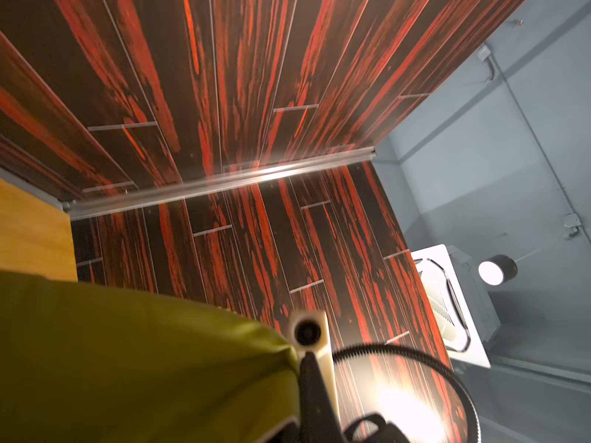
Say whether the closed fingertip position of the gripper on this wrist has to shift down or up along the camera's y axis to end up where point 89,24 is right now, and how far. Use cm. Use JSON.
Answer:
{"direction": "up", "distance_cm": 26.3}

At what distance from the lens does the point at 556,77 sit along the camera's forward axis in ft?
6.242

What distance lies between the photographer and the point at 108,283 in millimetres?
626

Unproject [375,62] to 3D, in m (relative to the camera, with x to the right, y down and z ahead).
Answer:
(0.157, -0.290, 0.491)

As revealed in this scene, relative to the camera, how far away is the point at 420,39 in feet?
1.536

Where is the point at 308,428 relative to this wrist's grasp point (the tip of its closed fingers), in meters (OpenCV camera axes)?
(0.004, -0.004, -0.032)

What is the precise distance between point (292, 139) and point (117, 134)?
15.47 inches

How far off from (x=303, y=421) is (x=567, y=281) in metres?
3.056

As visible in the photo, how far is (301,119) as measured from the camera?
1.976 ft

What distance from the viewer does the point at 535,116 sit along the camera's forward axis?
205.8 cm

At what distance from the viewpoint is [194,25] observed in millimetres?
322

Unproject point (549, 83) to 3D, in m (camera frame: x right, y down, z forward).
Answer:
(1.961, -0.999, 1.940)

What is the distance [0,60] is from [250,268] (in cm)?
57.1

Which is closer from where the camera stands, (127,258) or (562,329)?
(127,258)

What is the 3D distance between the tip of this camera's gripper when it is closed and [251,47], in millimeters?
416

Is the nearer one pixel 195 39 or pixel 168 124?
pixel 195 39

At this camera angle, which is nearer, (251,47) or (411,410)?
(251,47)

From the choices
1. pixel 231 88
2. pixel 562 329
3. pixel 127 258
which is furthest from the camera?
pixel 562 329

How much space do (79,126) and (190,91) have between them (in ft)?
0.633

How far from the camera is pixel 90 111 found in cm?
39.5

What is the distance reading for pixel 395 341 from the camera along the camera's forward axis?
779 mm

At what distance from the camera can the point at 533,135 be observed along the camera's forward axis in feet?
6.834

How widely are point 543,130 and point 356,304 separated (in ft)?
7.830

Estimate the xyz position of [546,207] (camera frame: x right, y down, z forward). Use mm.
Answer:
(2105, -110, 2090)

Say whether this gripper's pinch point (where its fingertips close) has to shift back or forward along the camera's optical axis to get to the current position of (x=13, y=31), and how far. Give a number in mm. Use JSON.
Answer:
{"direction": "forward", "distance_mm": 180}

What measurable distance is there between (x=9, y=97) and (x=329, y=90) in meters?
0.508

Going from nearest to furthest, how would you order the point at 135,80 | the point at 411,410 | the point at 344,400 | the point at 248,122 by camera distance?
the point at 135,80 → the point at 248,122 → the point at 344,400 → the point at 411,410
